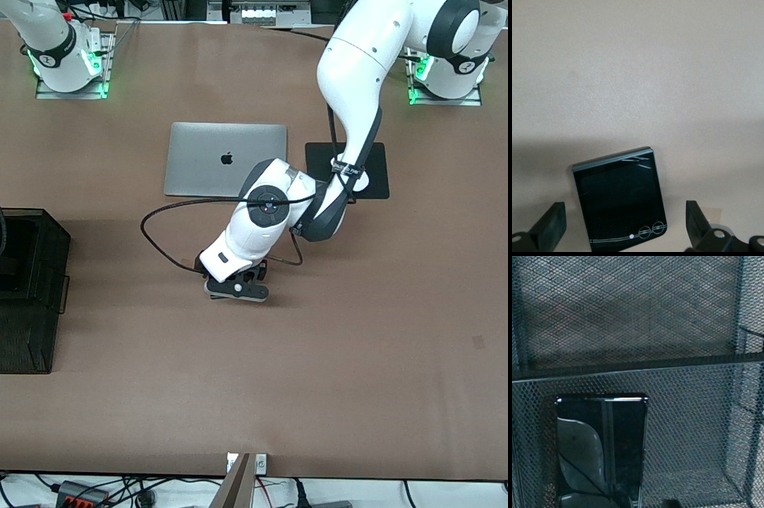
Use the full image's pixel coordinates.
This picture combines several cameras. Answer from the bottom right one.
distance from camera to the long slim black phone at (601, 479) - 258 mm.
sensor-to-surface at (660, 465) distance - 427 mm.
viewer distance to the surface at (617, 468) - 258 mm.
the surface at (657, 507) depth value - 389 mm.
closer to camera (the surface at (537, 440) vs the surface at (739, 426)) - The surface at (537, 440).
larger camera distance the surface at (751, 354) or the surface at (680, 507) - The surface at (751, 354).
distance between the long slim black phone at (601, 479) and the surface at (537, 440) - 60 mm.
